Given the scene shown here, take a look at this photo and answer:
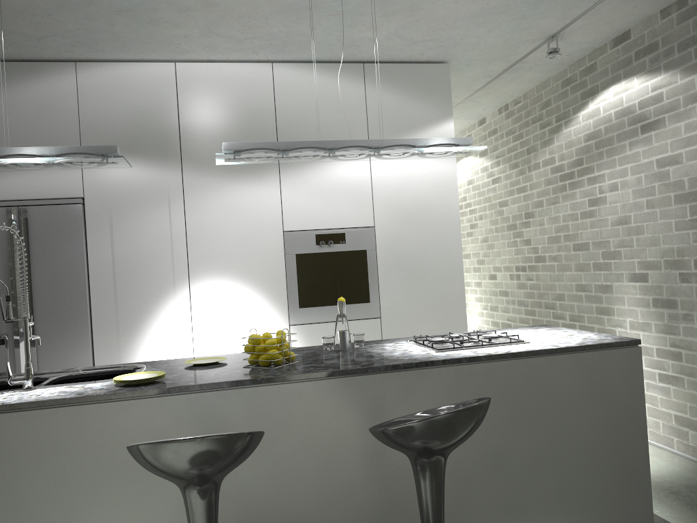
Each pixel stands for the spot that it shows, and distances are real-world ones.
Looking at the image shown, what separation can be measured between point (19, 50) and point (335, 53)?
84.1 inches

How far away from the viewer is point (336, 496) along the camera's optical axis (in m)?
2.60

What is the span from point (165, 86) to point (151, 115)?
9.2 inches

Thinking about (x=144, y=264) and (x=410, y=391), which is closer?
(x=410, y=391)

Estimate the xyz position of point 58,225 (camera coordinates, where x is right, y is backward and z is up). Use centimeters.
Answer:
(-198, -414, 25)

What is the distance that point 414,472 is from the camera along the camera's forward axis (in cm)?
219

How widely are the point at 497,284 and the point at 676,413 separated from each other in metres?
2.73

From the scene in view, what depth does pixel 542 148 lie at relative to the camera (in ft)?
18.3

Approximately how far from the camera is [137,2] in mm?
3423

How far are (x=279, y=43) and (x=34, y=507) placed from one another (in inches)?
124

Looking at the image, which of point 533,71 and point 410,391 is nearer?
point 410,391

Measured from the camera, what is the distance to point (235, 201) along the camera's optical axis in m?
4.42

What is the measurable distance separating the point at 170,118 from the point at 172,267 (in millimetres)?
1068

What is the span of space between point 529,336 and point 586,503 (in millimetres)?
876

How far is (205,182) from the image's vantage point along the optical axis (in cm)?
438

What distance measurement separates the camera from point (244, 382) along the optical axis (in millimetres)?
2536

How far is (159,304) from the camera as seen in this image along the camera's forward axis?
4296mm

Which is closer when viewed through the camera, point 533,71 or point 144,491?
point 144,491

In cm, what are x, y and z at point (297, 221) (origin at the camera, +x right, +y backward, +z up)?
(-38, -451, 30)

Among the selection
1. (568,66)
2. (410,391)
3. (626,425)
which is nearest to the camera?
(410,391)

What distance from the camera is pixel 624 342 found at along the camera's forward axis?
2.90m

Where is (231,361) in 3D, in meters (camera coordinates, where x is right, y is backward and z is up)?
(-0.60, -3.10, -0.51)

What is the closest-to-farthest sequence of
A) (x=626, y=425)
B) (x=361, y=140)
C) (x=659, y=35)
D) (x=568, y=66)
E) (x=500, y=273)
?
(x=626, y=425), (x=361, y=140), (x=659, y=35), (x=568, y=66), (x=500, y=273)
